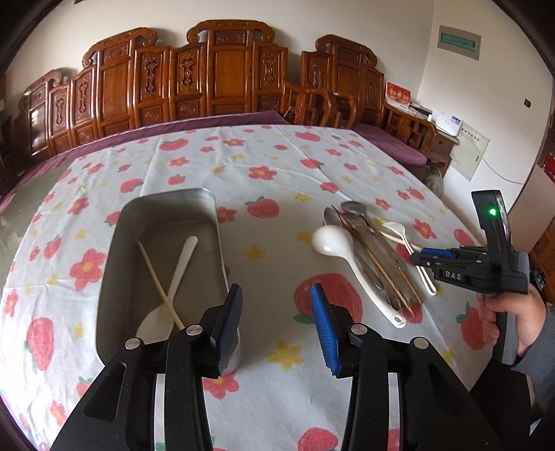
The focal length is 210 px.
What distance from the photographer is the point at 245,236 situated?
0.906 feet

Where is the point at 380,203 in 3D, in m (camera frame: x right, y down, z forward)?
(0.198, -0.062, 0.373)

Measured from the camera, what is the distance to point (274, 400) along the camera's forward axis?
14.5cm

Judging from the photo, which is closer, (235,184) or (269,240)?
(269,240)

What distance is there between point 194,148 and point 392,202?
462 mm

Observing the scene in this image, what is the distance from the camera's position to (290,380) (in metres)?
0.16

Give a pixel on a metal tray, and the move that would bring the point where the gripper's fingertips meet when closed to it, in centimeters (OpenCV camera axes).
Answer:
[113,270], offset (-16.5, 0.0, 3.6)

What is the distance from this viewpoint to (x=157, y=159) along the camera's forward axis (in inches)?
16.04

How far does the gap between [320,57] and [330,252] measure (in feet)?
4.68

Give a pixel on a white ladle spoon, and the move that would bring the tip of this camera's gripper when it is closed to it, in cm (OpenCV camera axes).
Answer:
(347,257), offset (8.5, -0.9, 11.8)

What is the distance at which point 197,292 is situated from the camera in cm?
21.0

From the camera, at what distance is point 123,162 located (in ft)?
1.31

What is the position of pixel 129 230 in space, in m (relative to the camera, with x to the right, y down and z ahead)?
(-0.185, -0.007, 0.221)

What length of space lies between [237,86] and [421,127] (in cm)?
119.9

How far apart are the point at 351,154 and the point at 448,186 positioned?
1.58 metres

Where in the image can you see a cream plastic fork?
(406, 237)

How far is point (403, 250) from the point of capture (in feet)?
0.96

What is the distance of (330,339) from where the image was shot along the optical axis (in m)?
0.08

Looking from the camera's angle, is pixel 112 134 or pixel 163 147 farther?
pixel 112 134

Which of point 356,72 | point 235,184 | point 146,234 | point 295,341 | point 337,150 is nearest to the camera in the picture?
point 295,341

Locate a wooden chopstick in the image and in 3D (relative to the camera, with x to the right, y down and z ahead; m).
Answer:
[156, 279], at (-0.134, 0.048, 0.206)
